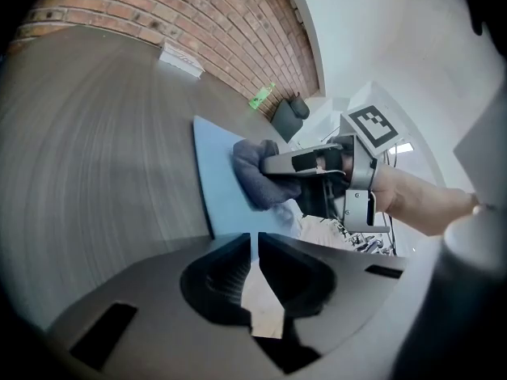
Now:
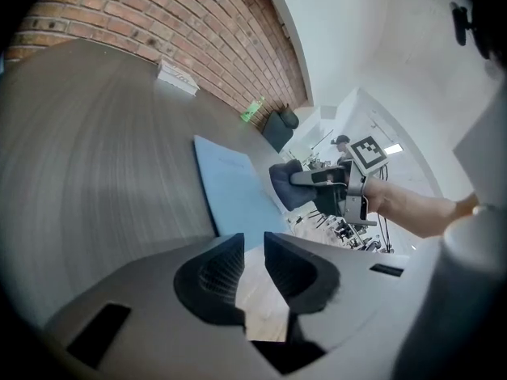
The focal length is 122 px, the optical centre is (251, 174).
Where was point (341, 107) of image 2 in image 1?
[354, 100]
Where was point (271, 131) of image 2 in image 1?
[280, 120]
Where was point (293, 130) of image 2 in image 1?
[303, 120]
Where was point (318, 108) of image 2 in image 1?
[330, 99]
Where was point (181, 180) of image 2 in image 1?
[173, 166]
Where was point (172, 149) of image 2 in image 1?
[166, 130]
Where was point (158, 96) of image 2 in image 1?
[158, 76]
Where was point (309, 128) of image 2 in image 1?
[320, 119]
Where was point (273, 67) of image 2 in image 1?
[285, 53]
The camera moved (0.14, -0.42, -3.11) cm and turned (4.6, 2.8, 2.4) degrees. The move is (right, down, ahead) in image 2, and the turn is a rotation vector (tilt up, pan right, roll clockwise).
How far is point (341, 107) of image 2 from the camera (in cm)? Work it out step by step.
In image 1: (354, 100)
Lens distortion: too large to triangulate
Estimated depth ≈ 129.4 cm
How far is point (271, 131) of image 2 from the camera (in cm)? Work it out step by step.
In image 1: (280, 120)
Lens distortion: small
With the camera's turn undone = (280, 120) rotated by (-4.6, -2.8, -2.4) degrees = (271, 131)
Disparity in x = 271 - 271 = 0 px, too small to triangulate
Estimated depth ≈ 121.0 cm
